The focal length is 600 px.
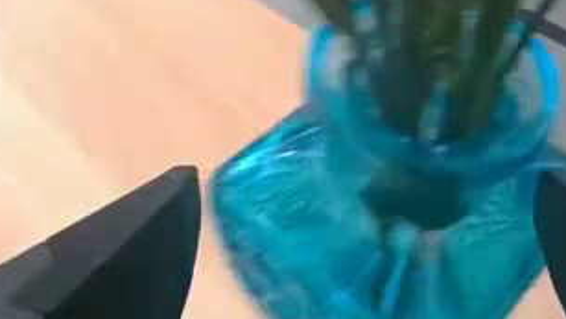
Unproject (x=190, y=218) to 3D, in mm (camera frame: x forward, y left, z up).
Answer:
(100, 15, -9)

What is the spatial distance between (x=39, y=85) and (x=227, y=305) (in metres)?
0.138

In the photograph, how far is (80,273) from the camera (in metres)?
0.069

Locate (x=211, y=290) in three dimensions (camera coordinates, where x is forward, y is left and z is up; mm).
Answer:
(214, 25, -45)

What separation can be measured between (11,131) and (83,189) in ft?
0.154

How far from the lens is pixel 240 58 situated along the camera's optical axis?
0.280 m

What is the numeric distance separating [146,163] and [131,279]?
172mm

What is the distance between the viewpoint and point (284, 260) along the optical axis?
129 mm

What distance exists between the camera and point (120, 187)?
23.9cm

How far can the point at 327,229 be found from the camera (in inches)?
5.10

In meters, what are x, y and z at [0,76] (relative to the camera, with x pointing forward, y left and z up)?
(0.275, 0.129, 0.038)

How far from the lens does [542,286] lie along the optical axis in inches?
8.36

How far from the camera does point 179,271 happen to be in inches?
3.80

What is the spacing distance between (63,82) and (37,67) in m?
0.017

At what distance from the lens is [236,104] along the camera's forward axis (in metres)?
0.263

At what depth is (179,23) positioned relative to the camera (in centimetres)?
29.6
